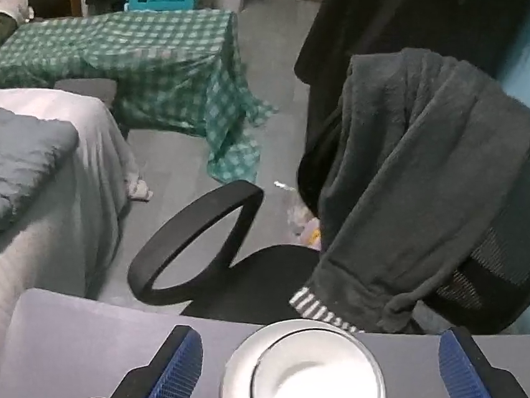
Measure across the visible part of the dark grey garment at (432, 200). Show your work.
Real size ≈ 26.3 cm
Endpoints: (330, 171), (492, 218)
Size in the image = √((492 - 330)² + (218 - 171)²) = 169 px
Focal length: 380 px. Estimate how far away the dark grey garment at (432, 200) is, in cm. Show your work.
Distance = focal length · real size / size in the image = 380 · 26.3 / 169 = 59.1 cm
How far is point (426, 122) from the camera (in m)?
0.495
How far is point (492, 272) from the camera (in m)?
0.565
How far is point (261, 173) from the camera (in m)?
1.462
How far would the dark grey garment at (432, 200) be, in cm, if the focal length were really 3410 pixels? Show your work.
Distance = focal length · real size / size in the image = 3410 · 26.3 / 169 = 530.7 cm
